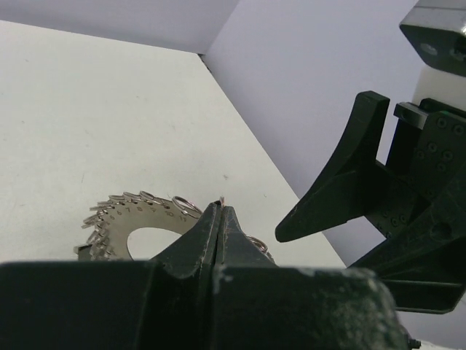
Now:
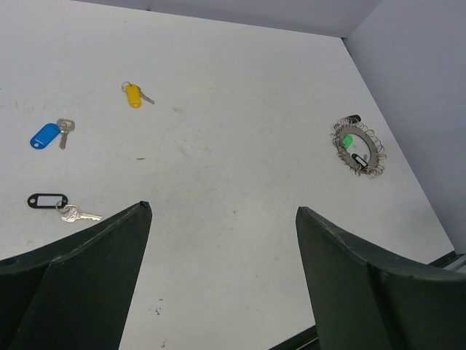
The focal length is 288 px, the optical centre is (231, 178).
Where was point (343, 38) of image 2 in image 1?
[200, 54]
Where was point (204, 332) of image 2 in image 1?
out of view
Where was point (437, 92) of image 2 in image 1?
[303, 105]
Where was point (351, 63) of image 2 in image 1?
[211, 80]
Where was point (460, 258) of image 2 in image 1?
hidden
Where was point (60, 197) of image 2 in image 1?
out of view
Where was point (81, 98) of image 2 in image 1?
out of view
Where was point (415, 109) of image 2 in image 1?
[285, 126]
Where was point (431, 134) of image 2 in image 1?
[306, 151]
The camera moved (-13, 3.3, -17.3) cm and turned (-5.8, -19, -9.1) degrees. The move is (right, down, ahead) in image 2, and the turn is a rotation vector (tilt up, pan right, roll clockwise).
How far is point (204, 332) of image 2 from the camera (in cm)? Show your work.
Same point in image 1: out of view, so can't triangulate
Estimated depth ≈ 41.3 cm
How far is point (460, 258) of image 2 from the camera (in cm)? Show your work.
Same point in image 1: hidden, so can't triangulate
Estimated depth ≈ 72.5 cm
